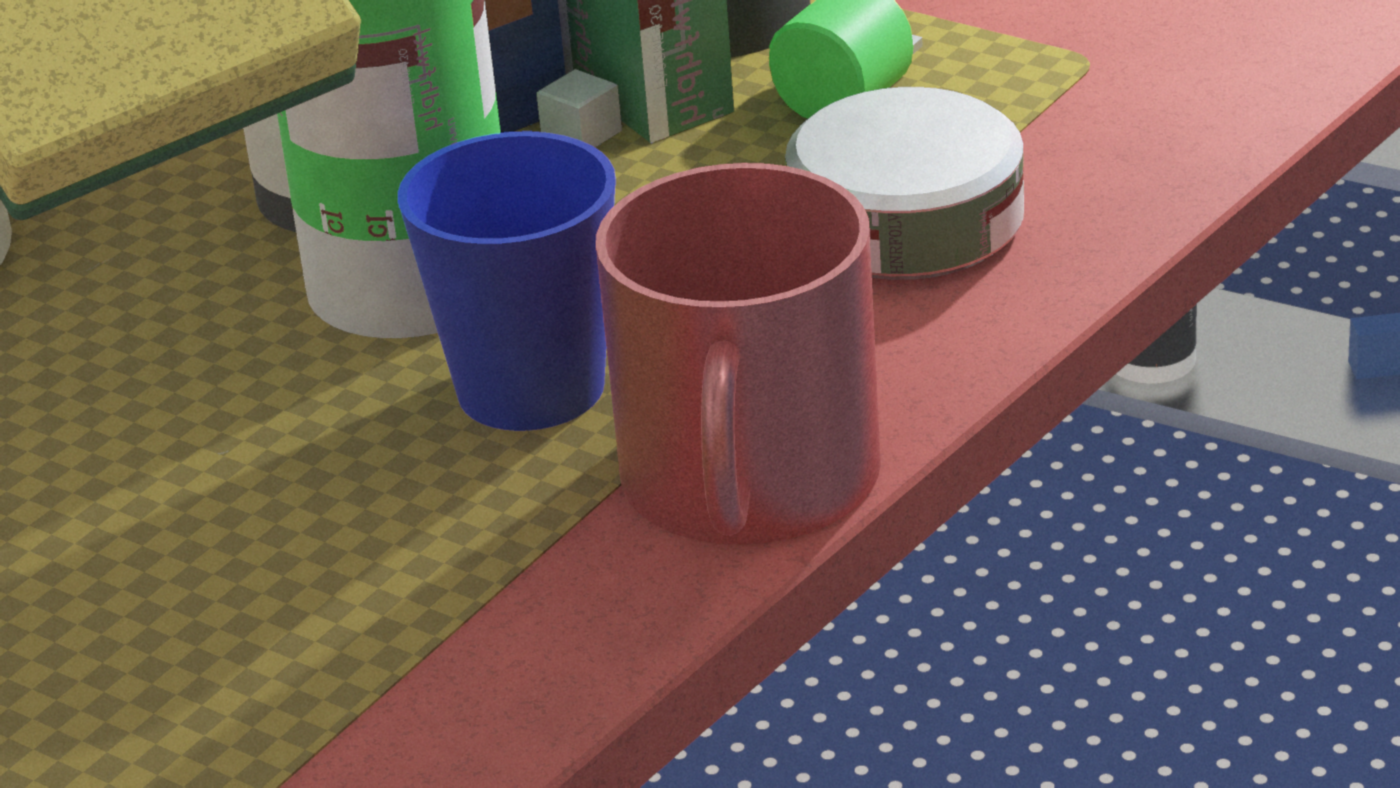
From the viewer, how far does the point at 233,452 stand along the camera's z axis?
1.09 metres

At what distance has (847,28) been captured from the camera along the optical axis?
4.007 ft

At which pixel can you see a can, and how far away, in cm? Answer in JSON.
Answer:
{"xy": [920, 175], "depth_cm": 113.8}

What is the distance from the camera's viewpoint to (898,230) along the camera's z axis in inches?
44.57

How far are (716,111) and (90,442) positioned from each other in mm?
290

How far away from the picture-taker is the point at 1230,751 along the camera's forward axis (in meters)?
2.18

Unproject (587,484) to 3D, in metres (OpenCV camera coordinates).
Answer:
(-0.037, 0.030, 1.059)

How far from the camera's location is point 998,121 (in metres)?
1.17

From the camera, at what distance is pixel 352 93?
1.09 metres

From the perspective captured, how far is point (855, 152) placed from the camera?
1.16m

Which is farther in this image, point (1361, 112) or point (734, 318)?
point (1361, 112)

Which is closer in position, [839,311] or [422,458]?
[839,311]

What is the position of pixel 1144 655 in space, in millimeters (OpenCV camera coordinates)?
(312, 183, 2274)

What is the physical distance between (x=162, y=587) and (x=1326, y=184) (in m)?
0.48

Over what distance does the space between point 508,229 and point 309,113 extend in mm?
78

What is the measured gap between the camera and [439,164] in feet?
3.55

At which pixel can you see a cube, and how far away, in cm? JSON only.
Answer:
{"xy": [580, 108], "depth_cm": 122.6}

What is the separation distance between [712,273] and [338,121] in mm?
139

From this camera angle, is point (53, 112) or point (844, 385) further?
point (844, 385)
